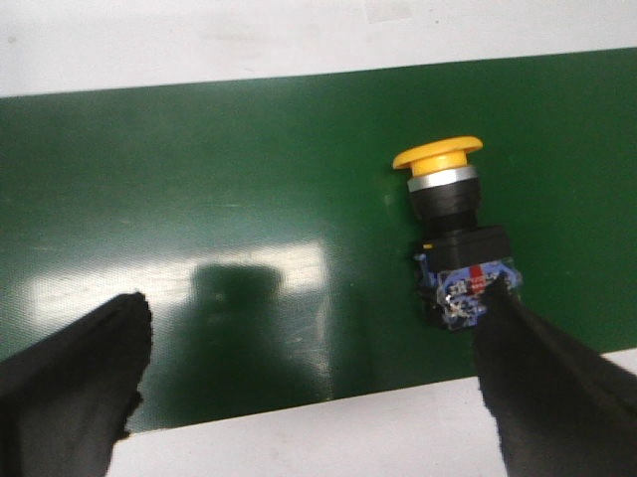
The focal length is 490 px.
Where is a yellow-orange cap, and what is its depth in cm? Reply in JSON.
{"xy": [443, 154], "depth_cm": 20.7}
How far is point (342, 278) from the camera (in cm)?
22.4
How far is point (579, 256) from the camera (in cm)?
24.0
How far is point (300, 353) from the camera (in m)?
0.22
